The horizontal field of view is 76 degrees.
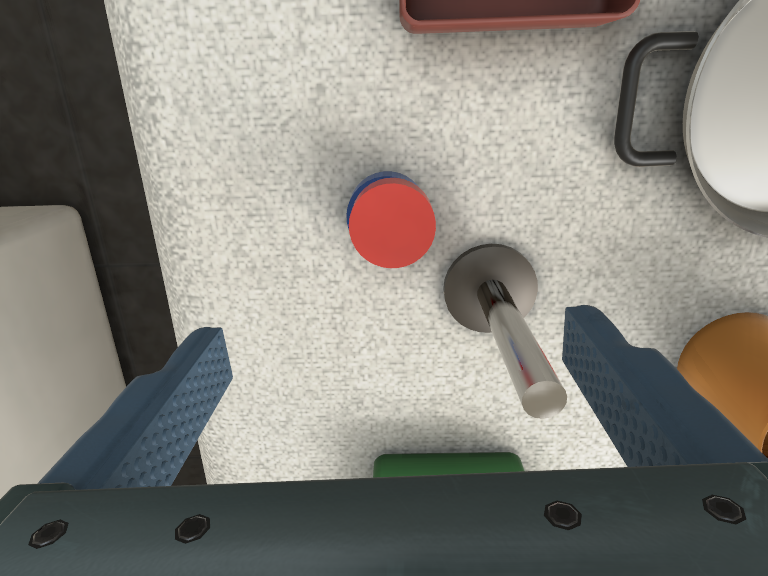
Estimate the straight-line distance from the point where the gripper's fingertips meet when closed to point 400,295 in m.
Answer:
0.22

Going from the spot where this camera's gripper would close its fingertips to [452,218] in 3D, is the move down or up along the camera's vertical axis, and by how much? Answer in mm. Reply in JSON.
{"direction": "up", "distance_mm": 69}

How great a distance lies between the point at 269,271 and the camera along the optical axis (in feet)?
1.23

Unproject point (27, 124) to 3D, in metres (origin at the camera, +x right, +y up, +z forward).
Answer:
(-0.734, 0.337, 1.010)

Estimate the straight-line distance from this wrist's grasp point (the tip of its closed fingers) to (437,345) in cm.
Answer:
23.8

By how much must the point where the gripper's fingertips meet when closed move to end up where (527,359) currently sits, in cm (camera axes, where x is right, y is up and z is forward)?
(7.2, -1.9, 9.2)

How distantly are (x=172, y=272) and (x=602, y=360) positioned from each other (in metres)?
0.34

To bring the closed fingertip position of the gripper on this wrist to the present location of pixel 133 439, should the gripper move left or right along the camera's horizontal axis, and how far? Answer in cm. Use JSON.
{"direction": "left", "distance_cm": 5.9}

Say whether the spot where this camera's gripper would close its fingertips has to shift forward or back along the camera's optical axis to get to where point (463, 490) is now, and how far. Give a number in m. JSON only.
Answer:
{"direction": "back", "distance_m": 0.092}

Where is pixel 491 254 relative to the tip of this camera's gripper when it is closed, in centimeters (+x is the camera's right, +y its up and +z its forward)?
(7.5, 4.3, 19.4)

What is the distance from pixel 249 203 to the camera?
35.5 cm

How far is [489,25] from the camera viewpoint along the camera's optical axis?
27.9cm

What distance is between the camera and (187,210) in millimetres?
358

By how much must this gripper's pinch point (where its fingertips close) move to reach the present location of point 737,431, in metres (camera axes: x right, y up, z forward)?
(0.066, -0.010, -0.067)

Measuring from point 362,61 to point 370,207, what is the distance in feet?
0.32

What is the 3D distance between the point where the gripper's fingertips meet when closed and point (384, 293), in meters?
0.22

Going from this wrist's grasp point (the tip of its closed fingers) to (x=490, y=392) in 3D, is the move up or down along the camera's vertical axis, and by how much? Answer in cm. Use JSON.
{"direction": "down", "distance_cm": 6.9}

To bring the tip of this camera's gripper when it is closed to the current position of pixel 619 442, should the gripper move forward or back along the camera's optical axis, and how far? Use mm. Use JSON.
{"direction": "back", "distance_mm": 44}

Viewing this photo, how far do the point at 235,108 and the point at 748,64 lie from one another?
0.33 meters

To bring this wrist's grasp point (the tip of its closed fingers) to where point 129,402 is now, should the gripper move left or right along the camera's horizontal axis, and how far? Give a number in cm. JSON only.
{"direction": "left", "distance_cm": 6.6}
